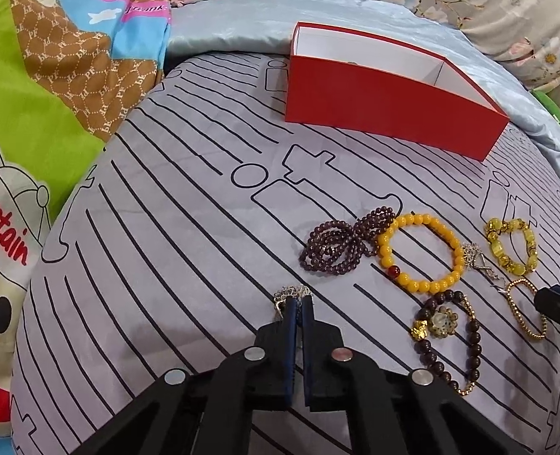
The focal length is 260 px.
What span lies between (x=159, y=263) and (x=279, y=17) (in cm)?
50.1

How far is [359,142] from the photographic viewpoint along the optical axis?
21.0 cm

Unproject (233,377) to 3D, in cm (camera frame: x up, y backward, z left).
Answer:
(-4.3, -6.5, 1.4)

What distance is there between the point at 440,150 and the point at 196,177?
230 millimetres

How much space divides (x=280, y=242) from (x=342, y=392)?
9.8 centimetres

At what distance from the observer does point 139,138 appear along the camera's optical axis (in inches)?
7.87

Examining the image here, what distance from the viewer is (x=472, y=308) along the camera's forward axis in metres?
0.130

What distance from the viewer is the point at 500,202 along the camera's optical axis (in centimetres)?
18.6

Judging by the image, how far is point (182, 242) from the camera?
146 millimetres

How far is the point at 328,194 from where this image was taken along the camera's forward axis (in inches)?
6.83

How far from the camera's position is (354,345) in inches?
4.73

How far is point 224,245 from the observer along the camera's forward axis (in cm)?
14.8

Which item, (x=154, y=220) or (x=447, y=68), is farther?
(x=447, y=68)

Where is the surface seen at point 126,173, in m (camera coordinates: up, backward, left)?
(0.043, -0.175, 0.121)

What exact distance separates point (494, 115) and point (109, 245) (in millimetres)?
342

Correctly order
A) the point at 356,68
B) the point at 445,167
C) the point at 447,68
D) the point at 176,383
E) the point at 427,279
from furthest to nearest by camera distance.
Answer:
the point at 447,68 → the point at 445,167 → the point at 356,68 → the point at 427,279 → the point at 176,383

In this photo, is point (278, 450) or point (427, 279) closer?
point (278, 450)

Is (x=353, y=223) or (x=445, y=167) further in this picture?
(x=445, y=167)

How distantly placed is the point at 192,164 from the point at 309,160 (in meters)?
0.088

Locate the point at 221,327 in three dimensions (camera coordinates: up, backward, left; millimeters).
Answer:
(-50, -122, 30)

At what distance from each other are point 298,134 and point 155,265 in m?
0.153

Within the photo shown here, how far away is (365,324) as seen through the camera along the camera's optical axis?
0.416ft

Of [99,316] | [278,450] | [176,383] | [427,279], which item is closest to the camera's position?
[176,383]
